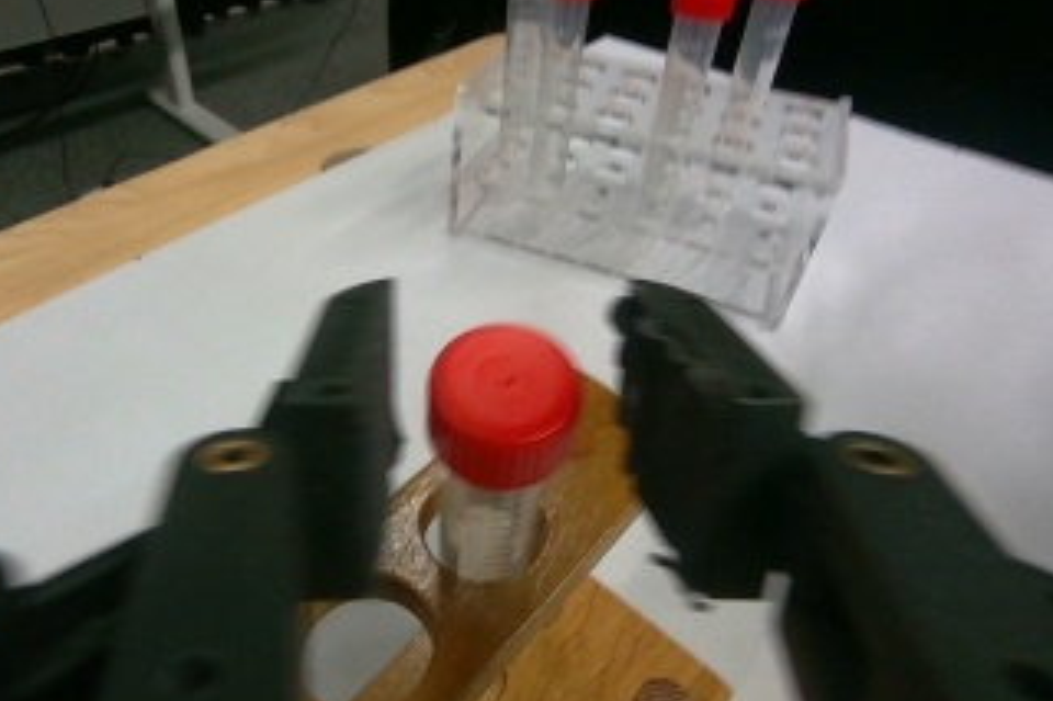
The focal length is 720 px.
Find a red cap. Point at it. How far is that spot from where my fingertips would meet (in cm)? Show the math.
Where the fingertips would meet: pixel (505, 364), depth ≈ 11.4 cm
Red cap: pixel (505, 380), depth ≈ 8.3 cm
Forward = object depth - fingertip depth = 8.3 - 11.4 = -3.1 cm
Right of the fingertips ≈ -0.3 cm
Down from the fingertips ≈ 0.0 cm
Distance = √(forward² + right² + down²) = √((-3.1)² + (-0.3)² + 0.0²) = 3.1 cm
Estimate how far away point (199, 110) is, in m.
1.690
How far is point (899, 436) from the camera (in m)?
0.262
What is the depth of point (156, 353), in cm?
27.8
